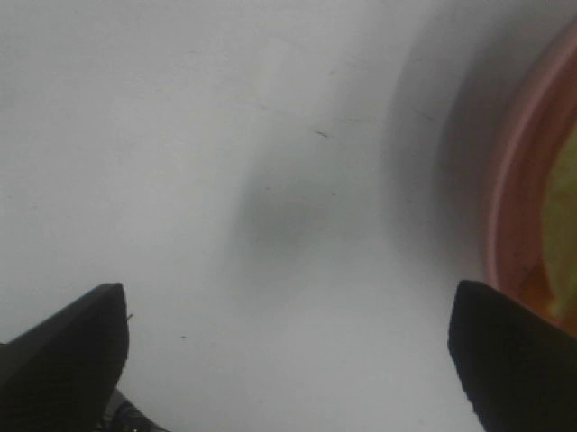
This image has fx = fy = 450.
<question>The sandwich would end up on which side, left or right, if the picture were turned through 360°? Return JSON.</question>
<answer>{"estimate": "right"}</answer>
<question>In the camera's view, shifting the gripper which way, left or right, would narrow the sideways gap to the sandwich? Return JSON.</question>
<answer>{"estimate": "right"}</answer>
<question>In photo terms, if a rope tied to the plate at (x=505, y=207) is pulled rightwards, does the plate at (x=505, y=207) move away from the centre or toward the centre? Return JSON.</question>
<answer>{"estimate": "away from the centre"}</answer>
